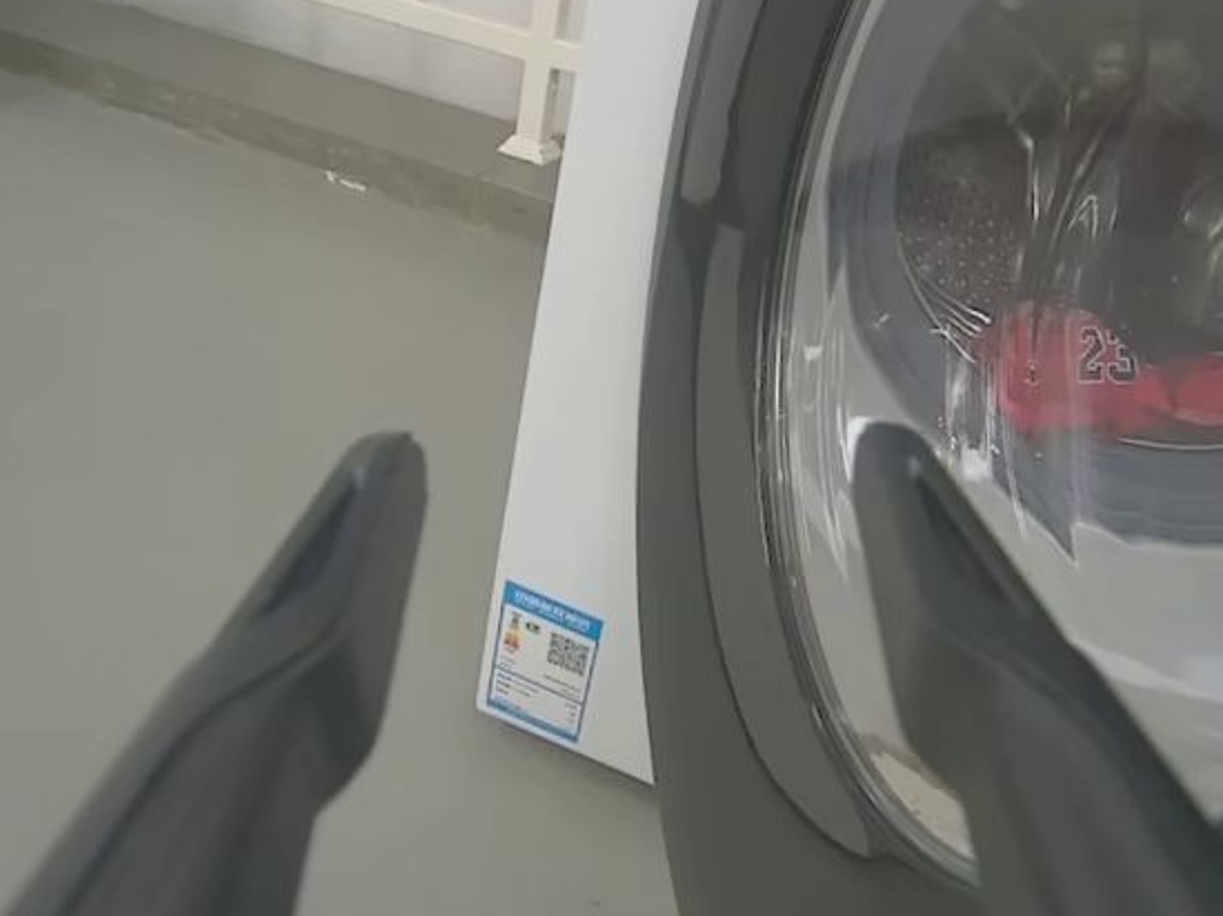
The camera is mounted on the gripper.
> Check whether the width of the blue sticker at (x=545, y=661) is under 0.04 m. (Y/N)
N
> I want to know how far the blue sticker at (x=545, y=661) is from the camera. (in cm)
In camera coordinates, the blue sticker at (x=545, y=661) has a depth of 70 cm.
